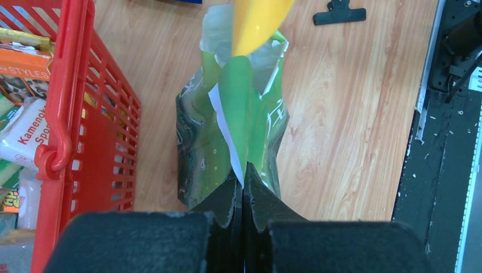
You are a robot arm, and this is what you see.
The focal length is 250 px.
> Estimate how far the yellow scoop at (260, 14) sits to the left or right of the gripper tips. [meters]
I'd say 0.011 meters to the right.
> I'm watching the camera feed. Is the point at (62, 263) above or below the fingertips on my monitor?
In the shot, the point at (62, 263) is below the fingertips.
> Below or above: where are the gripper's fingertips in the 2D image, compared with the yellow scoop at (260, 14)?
The gripper's fingertips appear below the yellow scoop at (260, 14) in the 2D image.
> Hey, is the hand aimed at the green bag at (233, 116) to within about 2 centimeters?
No.
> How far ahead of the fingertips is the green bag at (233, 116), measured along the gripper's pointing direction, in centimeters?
0.7 centimeters forward.
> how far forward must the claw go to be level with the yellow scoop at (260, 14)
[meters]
0.090 meters or so.
